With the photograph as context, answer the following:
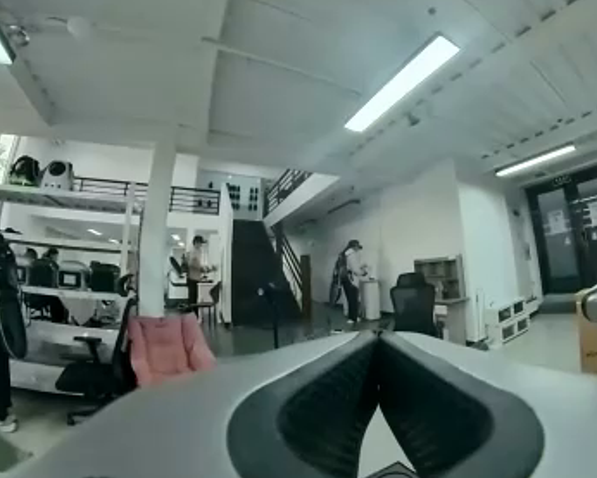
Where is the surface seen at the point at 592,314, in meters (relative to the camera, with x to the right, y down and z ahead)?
(0.245, 0.081, 0.135)

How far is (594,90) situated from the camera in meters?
1.326

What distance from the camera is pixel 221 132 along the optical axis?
10.225ft

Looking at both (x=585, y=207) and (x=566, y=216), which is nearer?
(x=585, y=207)

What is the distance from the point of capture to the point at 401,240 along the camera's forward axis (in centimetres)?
426.0

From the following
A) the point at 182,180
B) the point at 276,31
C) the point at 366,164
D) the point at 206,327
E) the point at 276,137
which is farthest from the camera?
the point at 182,180

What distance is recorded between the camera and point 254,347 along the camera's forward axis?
3352 mm

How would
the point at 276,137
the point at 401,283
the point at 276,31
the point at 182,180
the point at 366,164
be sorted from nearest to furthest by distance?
the point at 276,31 → the point at 401,283 → the point at 276,137 → the point at 366,164 → the point at 182,180

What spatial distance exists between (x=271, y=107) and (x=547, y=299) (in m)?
5.886

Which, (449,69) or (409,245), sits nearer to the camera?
(449,69)

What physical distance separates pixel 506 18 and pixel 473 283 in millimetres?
3244

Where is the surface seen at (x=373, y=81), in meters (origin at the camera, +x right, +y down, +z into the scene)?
(0.616, -1.419, 2.026)

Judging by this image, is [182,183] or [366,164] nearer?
[366,164]

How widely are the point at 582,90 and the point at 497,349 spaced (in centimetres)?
338.0

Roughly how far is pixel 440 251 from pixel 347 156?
2013 millimetres

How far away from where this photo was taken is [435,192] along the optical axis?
358.5cm

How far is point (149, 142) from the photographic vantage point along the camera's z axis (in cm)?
285.2

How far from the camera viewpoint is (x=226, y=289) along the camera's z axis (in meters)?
4.797

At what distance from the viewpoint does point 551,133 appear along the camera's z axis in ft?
7.418

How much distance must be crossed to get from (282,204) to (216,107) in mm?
3332

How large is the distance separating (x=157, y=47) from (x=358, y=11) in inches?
62.32

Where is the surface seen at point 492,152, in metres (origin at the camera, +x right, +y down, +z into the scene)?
(2.915, -1.292, 3.103)

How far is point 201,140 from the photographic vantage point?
3029 mm
